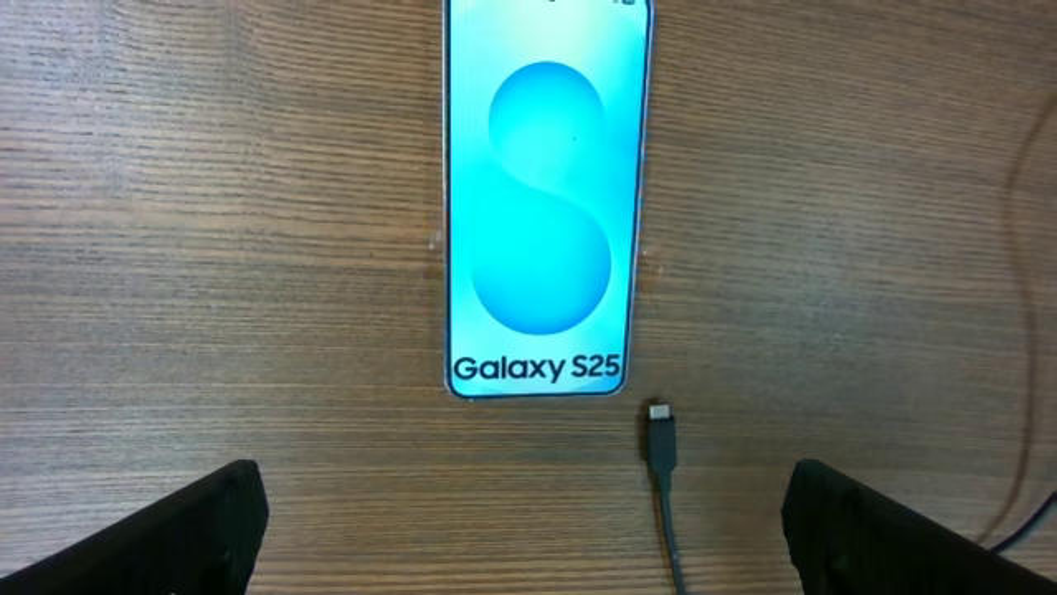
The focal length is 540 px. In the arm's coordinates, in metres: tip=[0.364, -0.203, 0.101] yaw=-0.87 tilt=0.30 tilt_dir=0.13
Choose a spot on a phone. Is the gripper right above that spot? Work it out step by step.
Phone: pixel (545, 57)
Spot straight below the gripper: (478, 334)
Gap right in the image ~ 0.022 m
Gap up in the image ~ 0.096 m
Image right, in the arm's axes = (cos(yaw), sin(yaw)) = (cos(-0.87), sin(-0.87)) = (0.645, -0.764)
Image up, in the arm's axes = (-sin(yaw), cos(yaw)) = (0.764, 0.645)
Move = gap right * image right + gap up * image up = 0.022 * (0.645, -0.764) + 0.096 * (0.764, 0.645) = (0.088, 0.045) m
New position = tip + move = (0.364, -0.203) + (0.088, 0.045) = (0.452, -0.158) m
Distance to move = sqrt(0.088**2 + 0.045**2) = 0.099 m
Lined up (within 0.02 m)? 0.099 >= 0.02, so no
